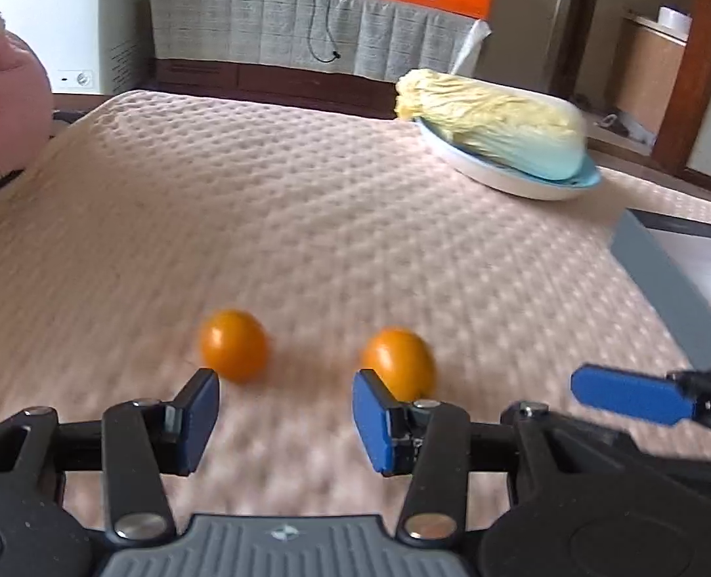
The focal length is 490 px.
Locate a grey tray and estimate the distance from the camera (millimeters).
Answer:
(650, 262), 346 millimeters

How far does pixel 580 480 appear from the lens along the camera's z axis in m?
0.069

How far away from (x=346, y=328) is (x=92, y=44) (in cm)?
162.6

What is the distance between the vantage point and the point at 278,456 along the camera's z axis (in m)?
0.195

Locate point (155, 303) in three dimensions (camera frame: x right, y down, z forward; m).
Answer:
(-0.107, 0.009, 0.248)

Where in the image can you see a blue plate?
[465, 162]

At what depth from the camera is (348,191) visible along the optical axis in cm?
38.7

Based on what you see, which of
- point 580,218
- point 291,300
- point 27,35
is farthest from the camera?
point 27,35

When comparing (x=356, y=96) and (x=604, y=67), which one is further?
(x=604, y=67)

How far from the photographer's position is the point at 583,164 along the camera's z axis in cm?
48.4

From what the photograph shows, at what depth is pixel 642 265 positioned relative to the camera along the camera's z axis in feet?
1.167

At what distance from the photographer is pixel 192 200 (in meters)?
0.333

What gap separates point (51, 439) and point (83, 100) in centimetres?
52.6

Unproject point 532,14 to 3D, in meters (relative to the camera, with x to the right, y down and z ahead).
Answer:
(0.832, -1.191, 1.838)

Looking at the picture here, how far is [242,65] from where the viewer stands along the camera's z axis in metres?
1.638

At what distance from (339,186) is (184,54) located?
1.572 m

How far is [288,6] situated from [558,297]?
1577 mm

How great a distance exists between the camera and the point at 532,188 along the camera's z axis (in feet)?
1.385

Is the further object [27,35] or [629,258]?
[27,35]
